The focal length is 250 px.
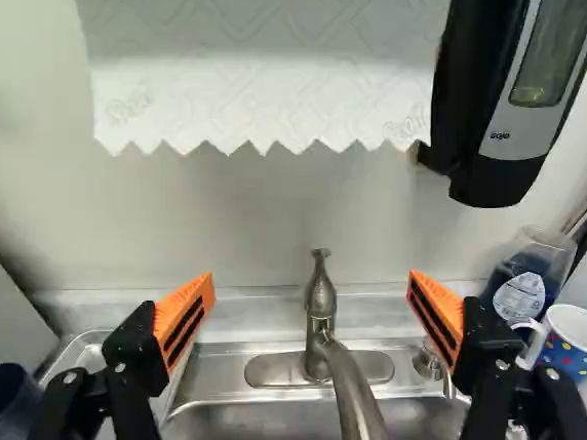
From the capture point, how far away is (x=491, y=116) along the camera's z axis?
23.3 cm

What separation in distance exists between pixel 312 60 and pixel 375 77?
1.49 inches

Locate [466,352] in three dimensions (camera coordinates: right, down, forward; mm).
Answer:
(80, 61, 108)

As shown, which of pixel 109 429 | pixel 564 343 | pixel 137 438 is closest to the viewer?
pixel 137 438

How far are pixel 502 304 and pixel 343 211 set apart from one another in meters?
0.322

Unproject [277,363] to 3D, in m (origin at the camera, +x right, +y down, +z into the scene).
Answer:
(-0.028, 0.259, 0.442)

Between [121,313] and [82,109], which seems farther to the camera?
[121,313]

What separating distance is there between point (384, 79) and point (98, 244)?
0.513 m

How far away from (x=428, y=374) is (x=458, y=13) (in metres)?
0.516

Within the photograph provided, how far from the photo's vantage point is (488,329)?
0.108 m

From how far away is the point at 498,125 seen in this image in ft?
0.774

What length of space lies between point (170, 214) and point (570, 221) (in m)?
0.690

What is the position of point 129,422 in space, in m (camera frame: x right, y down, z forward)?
(-0.057, 0.071, 0.087)

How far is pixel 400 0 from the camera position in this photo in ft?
0.424

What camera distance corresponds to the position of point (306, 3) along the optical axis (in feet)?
0.430

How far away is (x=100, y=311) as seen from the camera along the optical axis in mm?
484

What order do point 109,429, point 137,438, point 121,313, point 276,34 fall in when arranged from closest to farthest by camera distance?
point 137,438 → point 276,34 → point 109,429 → point 121,313

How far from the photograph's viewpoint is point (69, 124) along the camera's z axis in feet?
1.136

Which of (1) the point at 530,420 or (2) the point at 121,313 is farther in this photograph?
(2) the point at 121,313

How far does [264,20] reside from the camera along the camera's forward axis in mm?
134

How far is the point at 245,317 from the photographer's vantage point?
0.485 metres

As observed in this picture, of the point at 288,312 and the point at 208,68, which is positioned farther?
the point at 288,312

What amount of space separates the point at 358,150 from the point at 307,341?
0.303m
